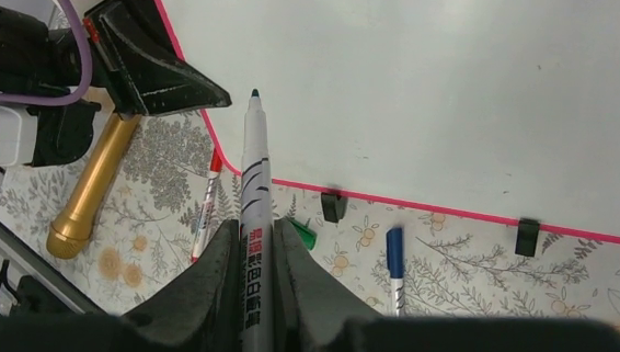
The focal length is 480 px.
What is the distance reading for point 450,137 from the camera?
0.332 metres

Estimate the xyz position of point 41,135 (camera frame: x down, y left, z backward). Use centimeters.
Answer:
(-3.8, 25.1, -41.7)

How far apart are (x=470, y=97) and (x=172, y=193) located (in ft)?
1.125

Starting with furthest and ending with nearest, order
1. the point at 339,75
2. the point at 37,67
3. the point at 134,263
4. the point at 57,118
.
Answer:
the point at 134,263, the point at 57,118, the point at 37,67, the point at 339,75

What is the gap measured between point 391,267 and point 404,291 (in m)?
0.023

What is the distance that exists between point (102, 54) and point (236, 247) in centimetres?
32.1

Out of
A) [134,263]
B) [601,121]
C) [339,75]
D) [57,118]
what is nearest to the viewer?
[601,121]

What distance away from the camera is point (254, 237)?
0.126 metres

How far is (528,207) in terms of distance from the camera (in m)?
0.345

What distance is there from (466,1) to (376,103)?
0.093m

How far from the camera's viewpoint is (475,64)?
0.943ft

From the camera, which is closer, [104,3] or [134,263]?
[104,3]

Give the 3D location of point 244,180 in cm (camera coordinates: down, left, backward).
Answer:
(0.1, 2.1, -15.0)

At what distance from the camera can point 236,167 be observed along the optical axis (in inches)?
17.87

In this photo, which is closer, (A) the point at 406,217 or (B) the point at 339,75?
(B) the point at 339,75

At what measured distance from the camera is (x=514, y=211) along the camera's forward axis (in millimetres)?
352

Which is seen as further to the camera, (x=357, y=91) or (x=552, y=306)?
(x=552, y=306)

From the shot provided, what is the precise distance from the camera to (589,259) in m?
0.362

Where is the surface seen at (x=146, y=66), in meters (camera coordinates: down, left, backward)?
(-0.091, 0.135, -0.378)

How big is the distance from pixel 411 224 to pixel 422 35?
0.179 m

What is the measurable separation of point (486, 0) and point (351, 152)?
155mm

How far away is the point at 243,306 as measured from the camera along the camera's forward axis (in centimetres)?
10.9

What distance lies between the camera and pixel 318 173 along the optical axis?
415 mm
